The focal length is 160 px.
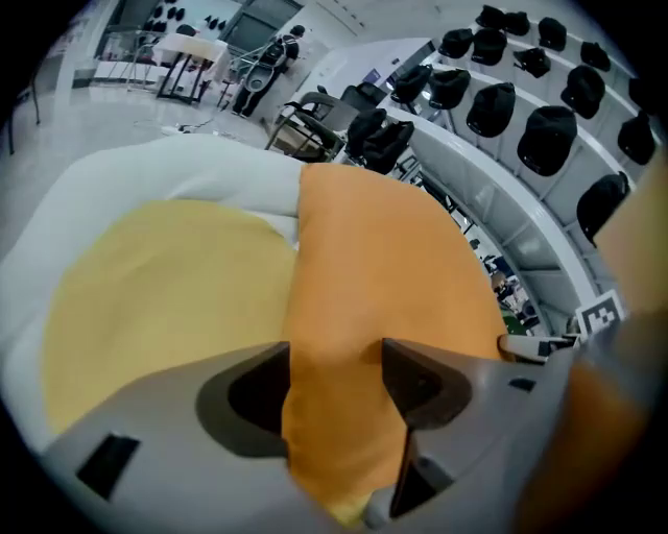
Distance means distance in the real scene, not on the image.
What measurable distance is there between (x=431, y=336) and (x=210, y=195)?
291 mm

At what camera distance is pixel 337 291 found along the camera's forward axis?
0.117 meters

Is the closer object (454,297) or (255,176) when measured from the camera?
(454,297)

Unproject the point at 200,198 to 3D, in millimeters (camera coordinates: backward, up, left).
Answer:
(-159, 88, 172)

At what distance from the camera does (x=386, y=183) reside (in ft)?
0.668

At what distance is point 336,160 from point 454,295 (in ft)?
2.779

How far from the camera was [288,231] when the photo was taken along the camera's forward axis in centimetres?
27.2

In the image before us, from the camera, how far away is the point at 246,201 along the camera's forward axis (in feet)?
0.703

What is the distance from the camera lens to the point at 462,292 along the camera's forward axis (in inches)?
5.22

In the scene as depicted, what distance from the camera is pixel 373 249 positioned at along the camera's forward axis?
145 millimetres

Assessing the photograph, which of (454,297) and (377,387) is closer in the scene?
(377,387)

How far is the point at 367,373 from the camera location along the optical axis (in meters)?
0.088

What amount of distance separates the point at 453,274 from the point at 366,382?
13.1 centimetres

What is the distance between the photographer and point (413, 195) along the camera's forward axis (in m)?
0.204

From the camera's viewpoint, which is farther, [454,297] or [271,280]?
[271,280]

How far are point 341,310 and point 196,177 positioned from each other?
242 millimetres

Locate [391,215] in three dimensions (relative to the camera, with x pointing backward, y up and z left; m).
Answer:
(-0.155, 0.054, -0.060)

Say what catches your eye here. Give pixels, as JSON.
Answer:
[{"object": "yellow pillow", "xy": [157, 302]}]
